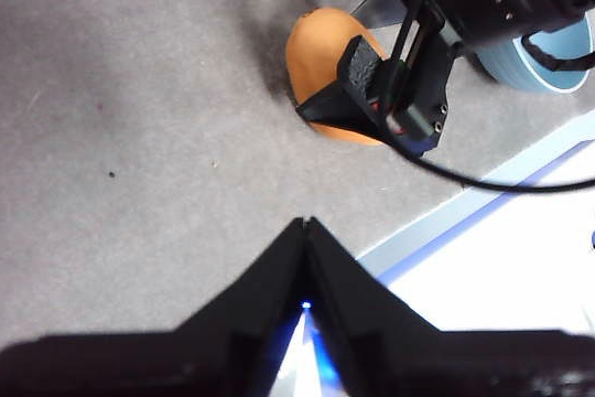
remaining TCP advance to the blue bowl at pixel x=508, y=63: 28.5 centimetres
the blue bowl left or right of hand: Right
